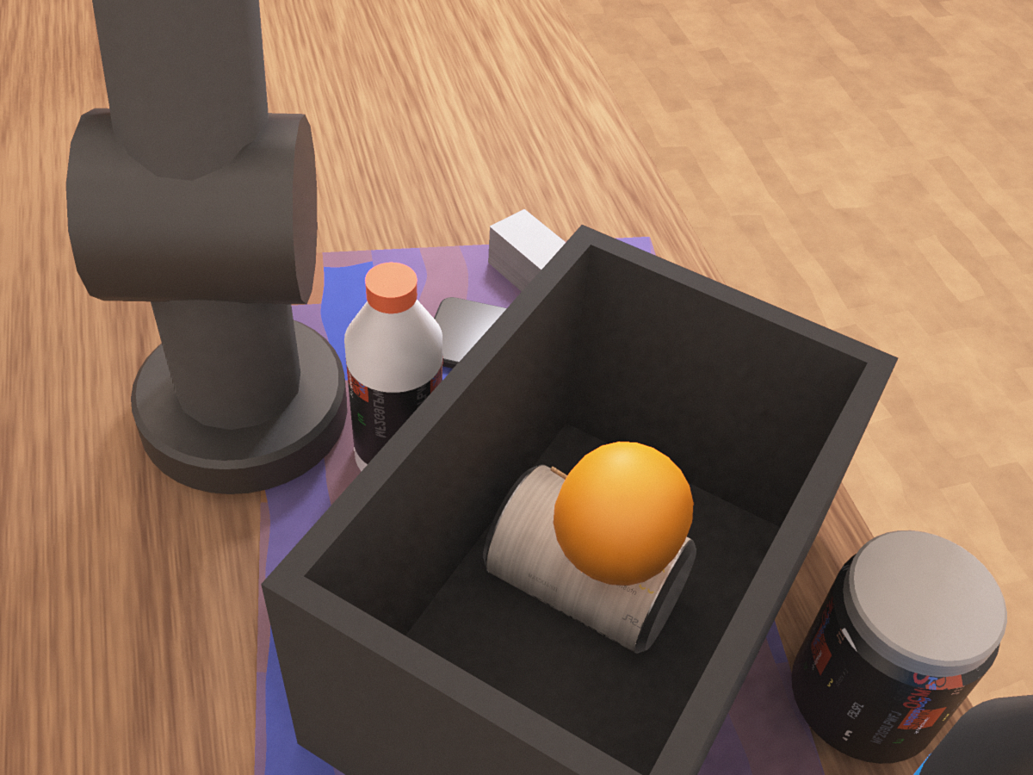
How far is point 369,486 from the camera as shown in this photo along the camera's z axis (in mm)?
527

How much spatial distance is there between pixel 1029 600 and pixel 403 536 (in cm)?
136.1

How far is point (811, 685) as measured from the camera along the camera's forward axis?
61.8cm

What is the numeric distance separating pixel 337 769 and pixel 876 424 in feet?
4.733

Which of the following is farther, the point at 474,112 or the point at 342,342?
the point at 474,112

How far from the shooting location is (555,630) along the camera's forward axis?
0.668 m

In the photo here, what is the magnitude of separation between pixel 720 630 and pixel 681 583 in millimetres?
47

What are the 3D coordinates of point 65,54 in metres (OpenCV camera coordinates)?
(-0.437, -0.322, 1.060)

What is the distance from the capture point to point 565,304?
0.660 m

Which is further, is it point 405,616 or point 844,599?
point 405,616

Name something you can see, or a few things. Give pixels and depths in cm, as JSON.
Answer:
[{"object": "jar", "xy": [898, 646], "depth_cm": 54.4}]

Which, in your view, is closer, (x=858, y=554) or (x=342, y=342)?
(x=858, y=554)

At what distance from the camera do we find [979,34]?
272.8 cm

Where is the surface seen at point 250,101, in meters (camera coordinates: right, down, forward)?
(-0.141, -0.151, 0.578)

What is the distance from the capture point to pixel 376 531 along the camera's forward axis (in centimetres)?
54.7

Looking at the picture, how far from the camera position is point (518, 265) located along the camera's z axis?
2.805 ft

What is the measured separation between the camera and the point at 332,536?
50.7 cm

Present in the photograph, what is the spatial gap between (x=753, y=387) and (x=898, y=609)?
160mm
